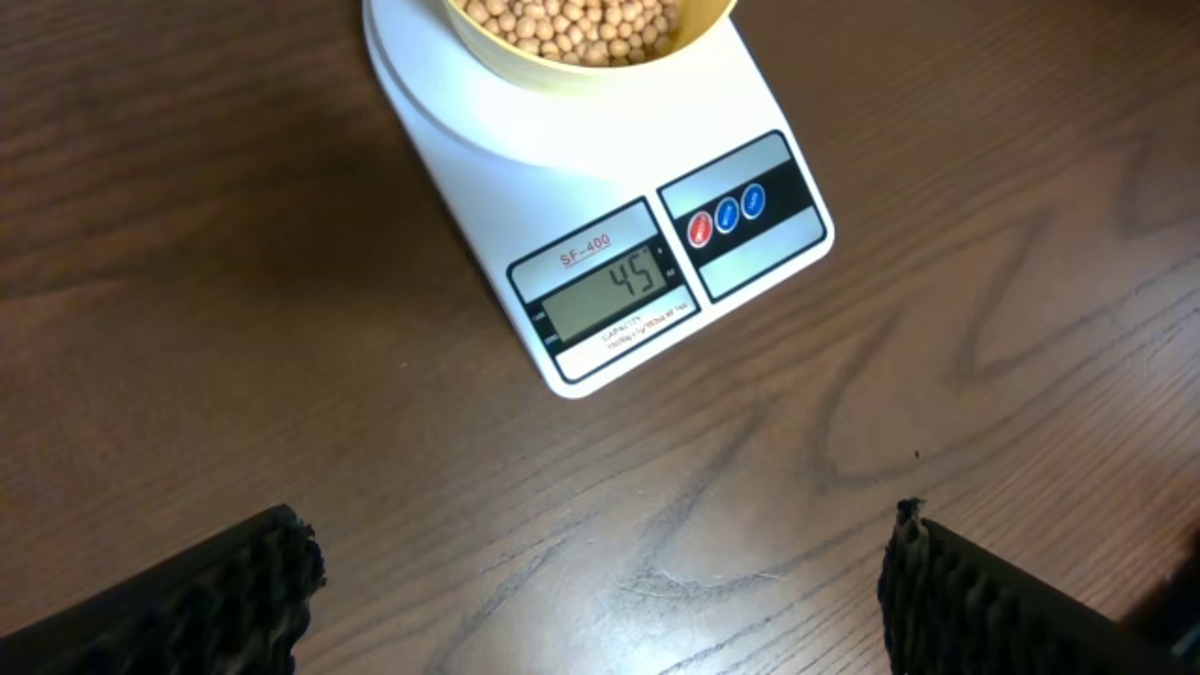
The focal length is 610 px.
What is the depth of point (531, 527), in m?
0.26
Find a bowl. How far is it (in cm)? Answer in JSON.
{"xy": [548, 75], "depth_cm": 19.7}
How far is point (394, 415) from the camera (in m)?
0.25
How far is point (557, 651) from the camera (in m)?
0.25
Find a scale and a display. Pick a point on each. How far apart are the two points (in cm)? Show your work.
Scale: at (634, 203), depth ≈ 25.5 cm
Display: at (627, 280), depth ≈ 25.5 cm
Offset in the image plane ≈ 3.2 cm
Depth offset = 25.5 − 25.5 = 0.0 cm
Distance = √(offset in the image plane² + depth offset²) = √(3.2² + 0.0²) = 3.2 cm
